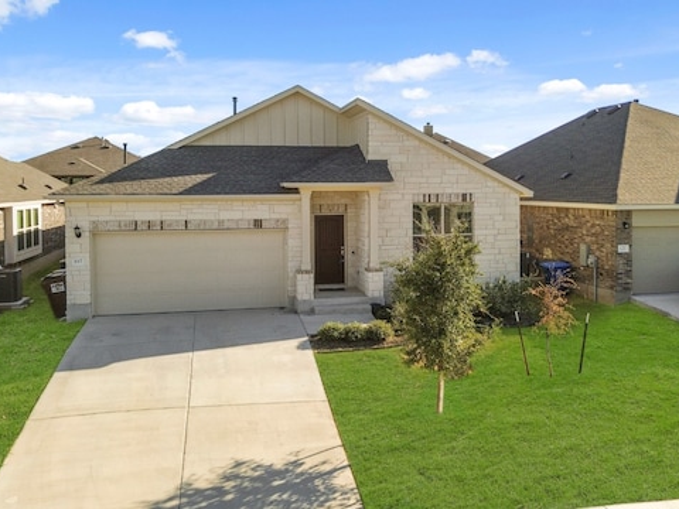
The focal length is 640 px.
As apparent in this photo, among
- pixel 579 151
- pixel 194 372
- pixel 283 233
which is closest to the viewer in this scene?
pixel 194 372

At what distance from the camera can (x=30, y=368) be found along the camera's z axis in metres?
11.6

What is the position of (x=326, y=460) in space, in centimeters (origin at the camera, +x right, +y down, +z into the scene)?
(-17, 253, 792)

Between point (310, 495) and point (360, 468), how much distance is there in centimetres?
83

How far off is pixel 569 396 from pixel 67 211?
11808 millimetres

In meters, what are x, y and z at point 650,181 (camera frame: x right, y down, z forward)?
(8.50, -1.99, 17.57)

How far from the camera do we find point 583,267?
59.1ft

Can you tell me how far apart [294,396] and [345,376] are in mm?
1168

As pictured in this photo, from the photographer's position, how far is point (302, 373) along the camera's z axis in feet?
36.9

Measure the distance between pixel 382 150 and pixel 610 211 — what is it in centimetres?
613

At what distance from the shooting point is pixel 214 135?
18844 mm

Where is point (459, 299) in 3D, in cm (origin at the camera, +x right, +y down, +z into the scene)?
(158, 59, 849)

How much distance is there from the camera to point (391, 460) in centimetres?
785

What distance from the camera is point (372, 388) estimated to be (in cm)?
1039

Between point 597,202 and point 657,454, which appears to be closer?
point 657,454

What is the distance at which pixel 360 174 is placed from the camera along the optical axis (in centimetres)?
1614

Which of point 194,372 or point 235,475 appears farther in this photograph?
point 194,372

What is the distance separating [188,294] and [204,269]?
2.48 ft

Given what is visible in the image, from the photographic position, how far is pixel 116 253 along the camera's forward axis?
15.9 metres

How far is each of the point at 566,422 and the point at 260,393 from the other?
4.63 m

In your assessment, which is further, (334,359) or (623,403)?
(334,359)

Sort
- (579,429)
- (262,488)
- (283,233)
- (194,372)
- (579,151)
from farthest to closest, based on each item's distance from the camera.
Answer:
1. (579,151)
2. (283,233)
3. (194,372)
4. (579,429)
5. (262,488)

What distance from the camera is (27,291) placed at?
19682 millimetres
